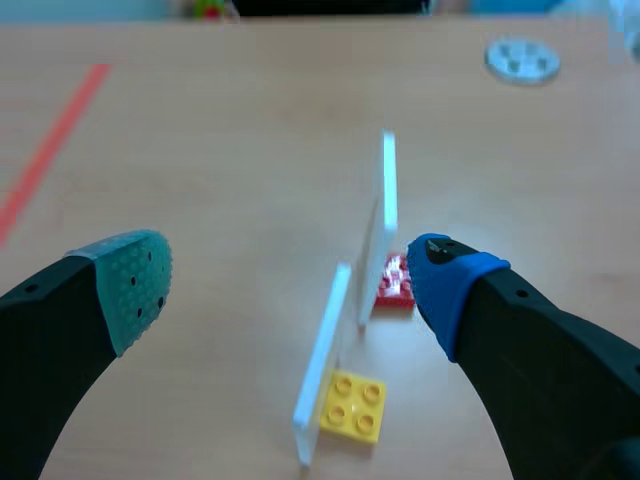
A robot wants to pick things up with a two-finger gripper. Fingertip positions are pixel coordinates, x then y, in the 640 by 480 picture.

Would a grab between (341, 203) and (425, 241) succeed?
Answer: Yes

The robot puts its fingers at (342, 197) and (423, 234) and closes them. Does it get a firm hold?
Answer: Yes

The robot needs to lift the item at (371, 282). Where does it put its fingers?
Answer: [[355, 213], [409, 216]]

